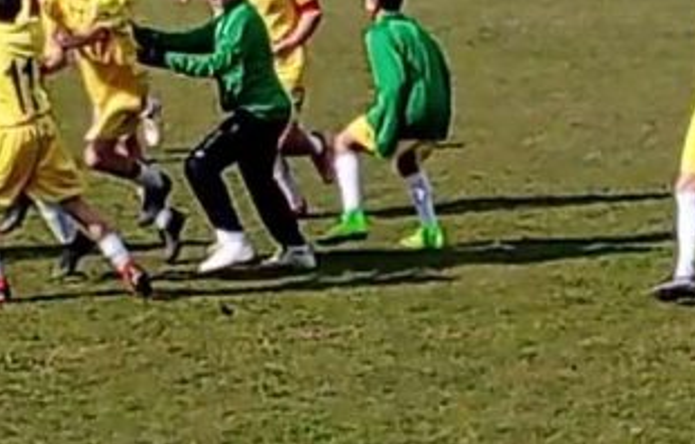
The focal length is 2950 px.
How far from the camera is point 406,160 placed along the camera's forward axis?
14188mm

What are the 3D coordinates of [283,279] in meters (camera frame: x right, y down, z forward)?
(-0.30, 0.26, 13.67)

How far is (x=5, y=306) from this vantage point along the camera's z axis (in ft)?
42.5

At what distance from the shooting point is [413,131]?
14036 mm

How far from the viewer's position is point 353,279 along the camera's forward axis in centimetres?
1371

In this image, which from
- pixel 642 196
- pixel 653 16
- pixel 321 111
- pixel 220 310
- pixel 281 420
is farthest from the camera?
pixel 653 16

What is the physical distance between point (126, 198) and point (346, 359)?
168 inches

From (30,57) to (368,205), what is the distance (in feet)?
11.0

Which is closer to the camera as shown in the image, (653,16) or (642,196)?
(642,196)

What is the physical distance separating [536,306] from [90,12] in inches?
118

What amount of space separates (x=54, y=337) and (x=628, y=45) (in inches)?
418

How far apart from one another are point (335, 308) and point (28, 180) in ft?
4.81

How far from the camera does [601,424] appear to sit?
35.6 ft

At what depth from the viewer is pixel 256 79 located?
1339 cm

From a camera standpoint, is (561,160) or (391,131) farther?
(561,160)

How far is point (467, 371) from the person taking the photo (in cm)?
1173

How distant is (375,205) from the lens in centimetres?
1576

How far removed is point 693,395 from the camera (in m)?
11.3

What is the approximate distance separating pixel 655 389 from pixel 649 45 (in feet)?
36.2

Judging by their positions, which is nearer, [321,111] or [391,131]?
[391,131]

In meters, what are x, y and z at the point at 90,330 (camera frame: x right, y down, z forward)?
(-1.08, 0.46, 12.46)

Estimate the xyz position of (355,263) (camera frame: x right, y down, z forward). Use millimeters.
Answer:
(37, 198, 14111)

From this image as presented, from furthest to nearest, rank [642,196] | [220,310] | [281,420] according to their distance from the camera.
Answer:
[642,196], [220,310], [281,420]
